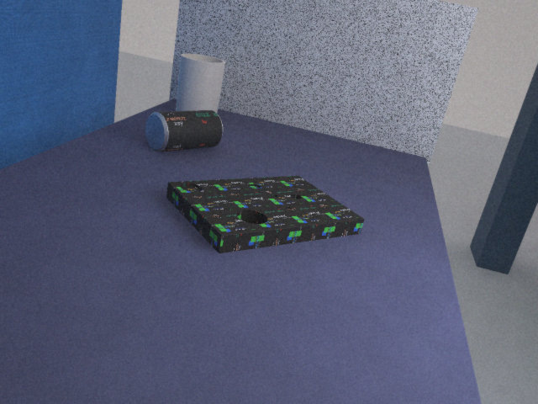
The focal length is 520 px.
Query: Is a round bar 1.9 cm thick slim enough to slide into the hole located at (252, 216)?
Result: Yes
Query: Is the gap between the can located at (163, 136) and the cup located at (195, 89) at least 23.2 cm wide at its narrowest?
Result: No
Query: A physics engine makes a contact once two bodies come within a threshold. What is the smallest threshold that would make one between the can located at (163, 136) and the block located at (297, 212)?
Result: 15.2 cm
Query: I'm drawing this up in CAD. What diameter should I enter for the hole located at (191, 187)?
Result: 2.9 cm
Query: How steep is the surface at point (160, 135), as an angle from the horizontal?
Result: 90 degrees
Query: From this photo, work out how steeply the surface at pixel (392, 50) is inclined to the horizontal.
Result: 90 degrees
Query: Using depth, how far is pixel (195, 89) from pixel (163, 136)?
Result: 24.5 cm
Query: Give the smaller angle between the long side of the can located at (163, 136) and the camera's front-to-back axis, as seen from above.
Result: 42 degrees
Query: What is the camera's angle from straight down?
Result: 68 degrees
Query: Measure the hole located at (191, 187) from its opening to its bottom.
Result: 0.4 cm
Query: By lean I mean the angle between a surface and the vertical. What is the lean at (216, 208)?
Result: 90 degrees
